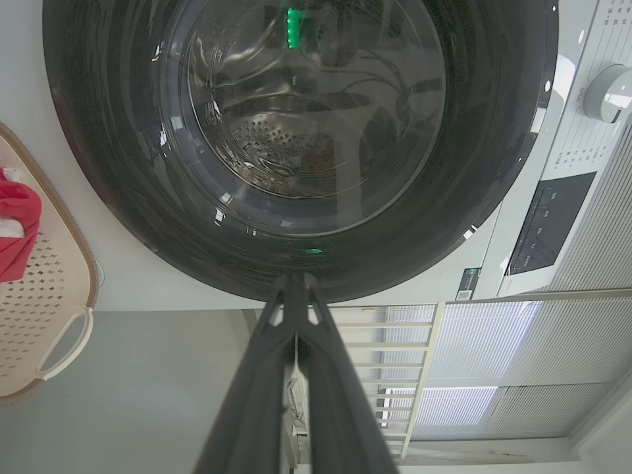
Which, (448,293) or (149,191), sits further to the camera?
(448,293)

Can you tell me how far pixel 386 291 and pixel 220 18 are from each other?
40.4cm

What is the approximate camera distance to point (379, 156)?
1.251 ft

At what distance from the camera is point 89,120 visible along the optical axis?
0.31 metres

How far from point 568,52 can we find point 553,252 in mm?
268

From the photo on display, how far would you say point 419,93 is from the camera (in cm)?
33.6

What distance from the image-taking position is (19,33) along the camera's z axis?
288mm

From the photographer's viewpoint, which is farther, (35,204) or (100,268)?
(100,268)

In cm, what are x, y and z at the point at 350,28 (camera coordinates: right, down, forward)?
(3.5, -21.3, 32.5)

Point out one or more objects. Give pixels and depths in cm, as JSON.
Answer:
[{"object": "door", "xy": [295, 132], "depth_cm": 38.7}, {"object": "white dial", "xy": [613, 93], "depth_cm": 32.2}]

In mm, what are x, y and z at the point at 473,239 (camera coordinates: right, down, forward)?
(203, 4, 434)

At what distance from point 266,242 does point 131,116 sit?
0.671 feet

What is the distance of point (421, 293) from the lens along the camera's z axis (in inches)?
19.45

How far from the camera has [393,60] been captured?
0.33 metres

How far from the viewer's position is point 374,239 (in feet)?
1.32

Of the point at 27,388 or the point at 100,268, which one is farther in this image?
the point at 100,268

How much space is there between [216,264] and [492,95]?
352 mm

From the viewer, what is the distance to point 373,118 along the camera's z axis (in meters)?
0.36
